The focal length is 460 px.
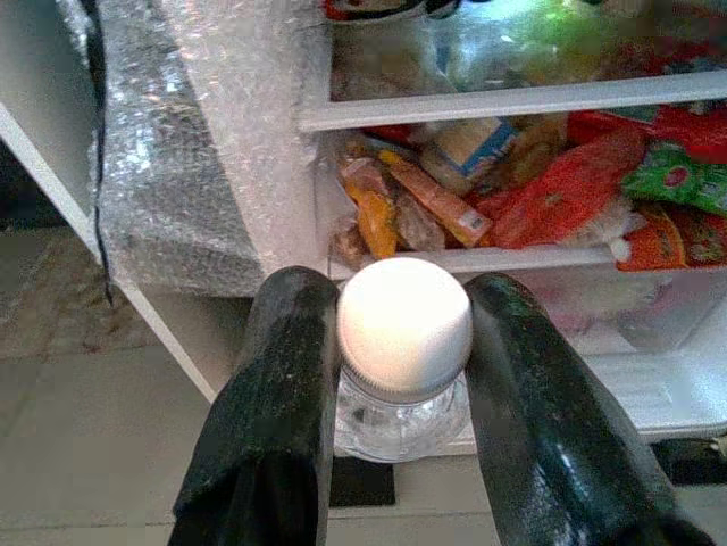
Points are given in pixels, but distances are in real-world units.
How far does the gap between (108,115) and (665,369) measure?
835mm

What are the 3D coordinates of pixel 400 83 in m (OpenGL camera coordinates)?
(0.042, 0.240, -0.589)

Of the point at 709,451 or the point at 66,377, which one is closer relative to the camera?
the point at 709,451

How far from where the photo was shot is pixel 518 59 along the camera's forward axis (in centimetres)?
57.3

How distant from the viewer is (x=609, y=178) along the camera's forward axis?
0.513 meters

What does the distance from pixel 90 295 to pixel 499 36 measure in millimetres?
1007

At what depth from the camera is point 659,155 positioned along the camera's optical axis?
501 millimetres

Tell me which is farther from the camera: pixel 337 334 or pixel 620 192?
pixel 620 192

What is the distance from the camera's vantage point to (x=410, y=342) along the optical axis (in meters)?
0.084

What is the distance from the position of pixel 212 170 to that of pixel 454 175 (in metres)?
0.351

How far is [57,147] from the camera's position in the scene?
348 mm

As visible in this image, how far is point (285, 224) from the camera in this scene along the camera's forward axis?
16.29 inches

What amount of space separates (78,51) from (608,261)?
1.765 feet

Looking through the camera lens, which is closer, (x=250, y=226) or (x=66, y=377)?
(x=250, y=226)

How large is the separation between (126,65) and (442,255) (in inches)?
16.29

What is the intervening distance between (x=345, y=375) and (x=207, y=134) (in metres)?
0.233

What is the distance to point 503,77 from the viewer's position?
1.892ft

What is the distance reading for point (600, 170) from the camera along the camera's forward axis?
51.4cm

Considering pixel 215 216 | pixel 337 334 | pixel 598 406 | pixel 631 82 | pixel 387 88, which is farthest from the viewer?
pixel 387 88

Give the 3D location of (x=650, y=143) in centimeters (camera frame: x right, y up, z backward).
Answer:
(31.3, 14.2, -50.9)

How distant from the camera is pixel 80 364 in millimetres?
945

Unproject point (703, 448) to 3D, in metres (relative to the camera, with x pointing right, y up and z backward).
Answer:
(0.523, -0.275, -0.717)

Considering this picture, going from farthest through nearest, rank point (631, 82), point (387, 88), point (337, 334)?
point (387, 88) → point (631, 82) → point (337, 334)
